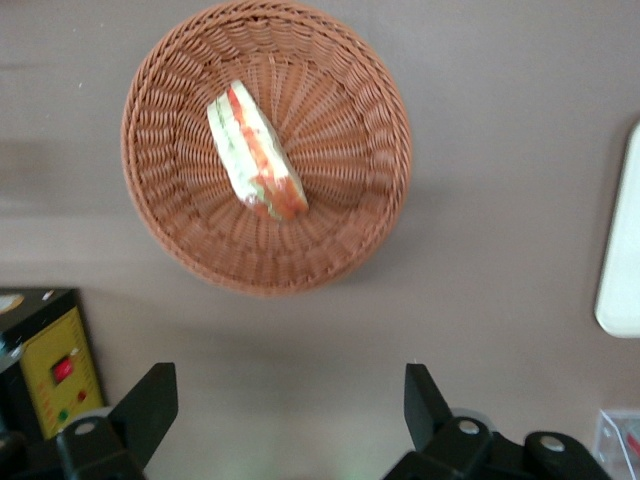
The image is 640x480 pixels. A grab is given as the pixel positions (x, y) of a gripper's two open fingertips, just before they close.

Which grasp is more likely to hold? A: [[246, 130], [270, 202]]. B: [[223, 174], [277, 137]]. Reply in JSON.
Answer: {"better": "B", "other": "slips"}

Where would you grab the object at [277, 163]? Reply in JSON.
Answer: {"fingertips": [[224, 195], [289, 130]]}

